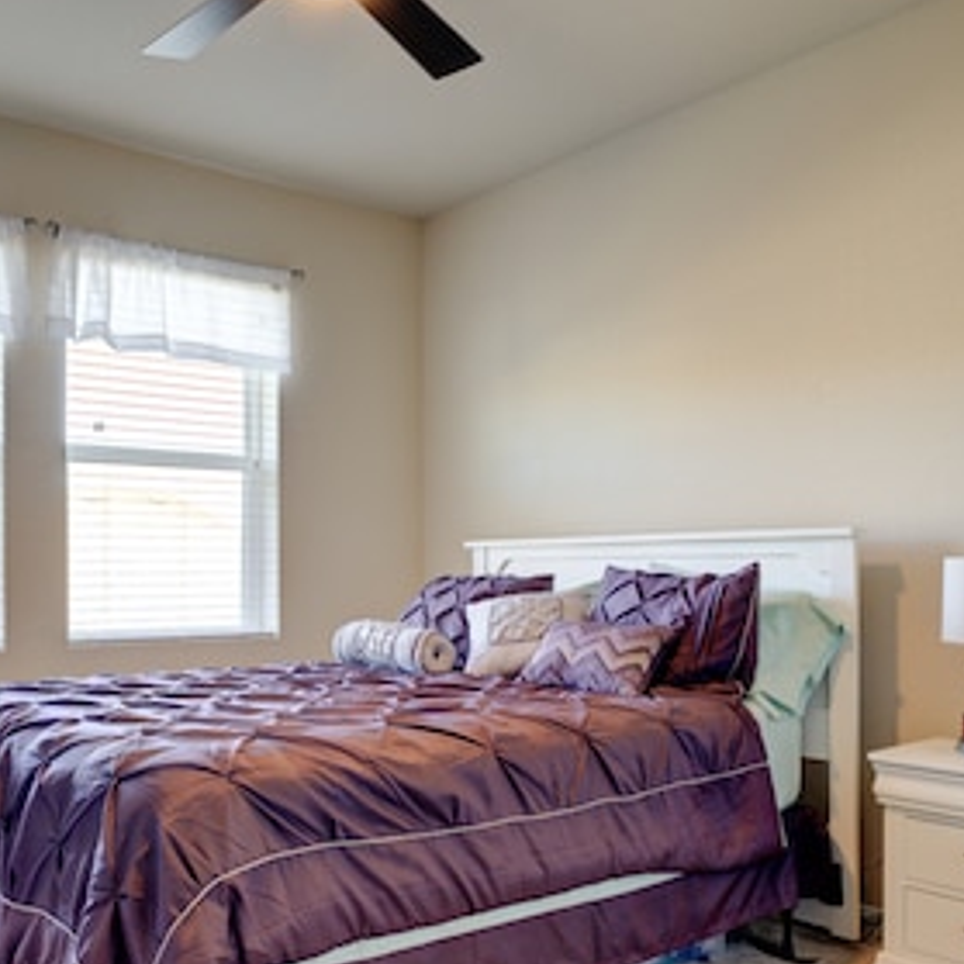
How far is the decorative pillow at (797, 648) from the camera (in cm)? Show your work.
Edges: (798, 592), (798, 719)
Real span ≈ 37.8 cm
Span in the image = 719 - 592 = 127 px
Focal length ≈ 1060 px
Depth = focal length · real span / span in the image = 1060 · 37.8 / 127 = 315.5 cm
